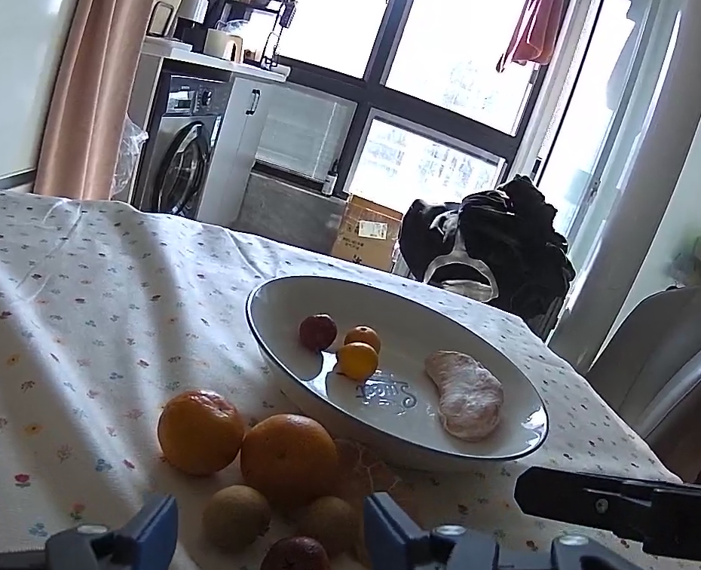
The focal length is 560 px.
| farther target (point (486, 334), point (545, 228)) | Point (545, 228) |
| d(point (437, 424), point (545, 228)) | 3.6 feet |
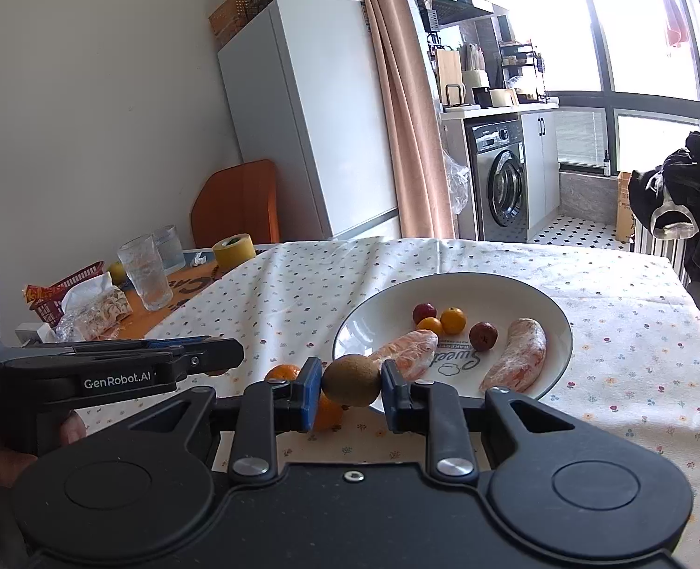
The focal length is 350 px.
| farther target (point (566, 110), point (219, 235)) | Point (566, 110) |
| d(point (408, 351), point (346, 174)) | 3.2 feet |
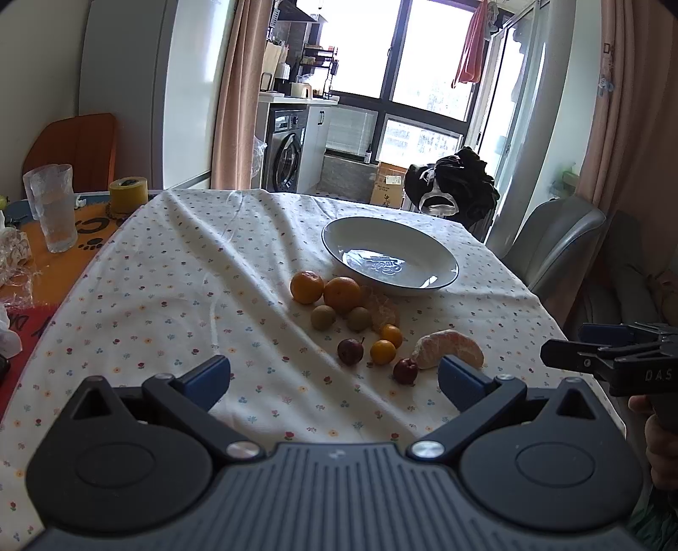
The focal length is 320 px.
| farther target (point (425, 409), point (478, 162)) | Point (478, 162) |
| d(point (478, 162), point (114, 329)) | 4.9 feet |
